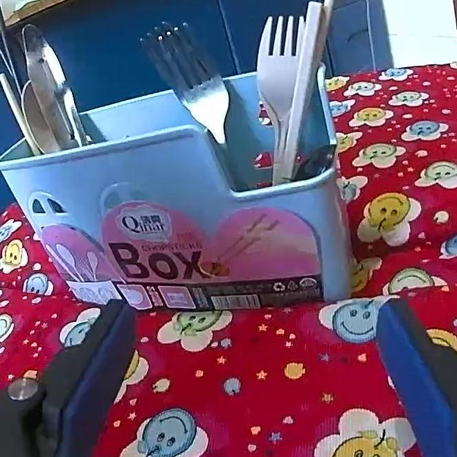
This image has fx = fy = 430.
Query: If the white plastic fork at pixel (278, 53) were shoved straight away from the metal fork at pixel (182, 63), which way would it slide in the camera's view, right or left?
Result: Right.
Query: Reading the photo right to left like a line of Arabic text, do you come to the utensil box at pixel (140, 216) before or after the photo's centre?
Result: After.
Query: Picture this frame reflected across its horizontal center line. On which side of the metal fork at pixel (182, 63), left or right, does the white plastic fork at pixel (278, 53) land?
Result: Right.
Query: For someone looking through this camera's viewfinder, is the utensil box at pixel (140, 216) on their left or right?
Result: Left.
